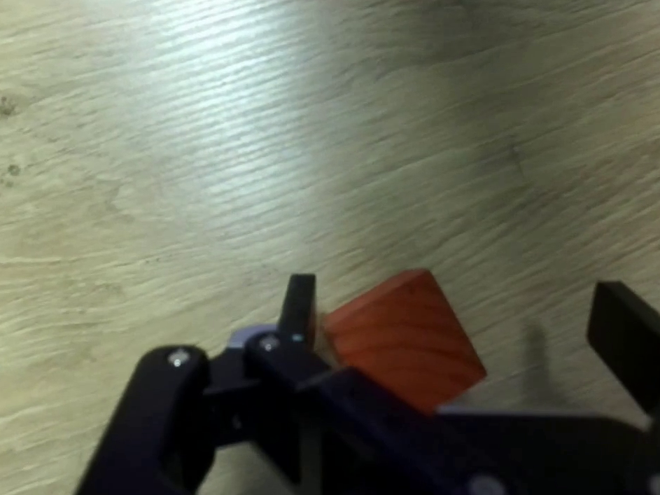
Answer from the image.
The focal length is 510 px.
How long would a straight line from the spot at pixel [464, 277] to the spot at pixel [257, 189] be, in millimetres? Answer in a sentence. The spot at pixel [464, 277] and the spot at pixel [257, 189] sit about 87mm from each other.
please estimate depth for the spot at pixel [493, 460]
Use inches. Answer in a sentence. The camera sees the spot at pixel [493, 460] at a depth of 2.9in.
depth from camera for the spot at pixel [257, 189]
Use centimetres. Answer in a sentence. In camera coordinates, the spot at pixel [257, 189] has a depth of 19.6cm.
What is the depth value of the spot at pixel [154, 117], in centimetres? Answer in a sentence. The distance between the lens and the spot at pixel [154, 117] is 19.5cm.
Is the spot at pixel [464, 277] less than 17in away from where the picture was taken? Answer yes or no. Yes.
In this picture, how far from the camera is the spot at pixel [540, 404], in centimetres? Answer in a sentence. The spot at pixel [540, 404] sits 19.8cm from the camera.
